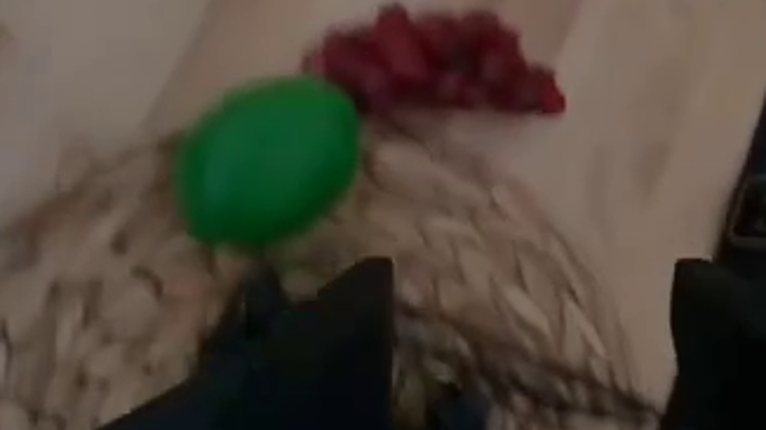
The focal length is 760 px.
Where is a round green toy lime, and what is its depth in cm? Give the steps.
Location: (266, 158)
Endpoints: (177, 162), (358, 162)
Span in the image = 358 − 177 = 181 px
Actual span ≈ 7.4 cm
Depth = focal length × actual span / span in the image = 760 × 7.4 / 181 = 31.1 cm
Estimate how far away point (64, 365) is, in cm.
33.0
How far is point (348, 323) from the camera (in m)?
0.082
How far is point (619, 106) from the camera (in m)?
0.467
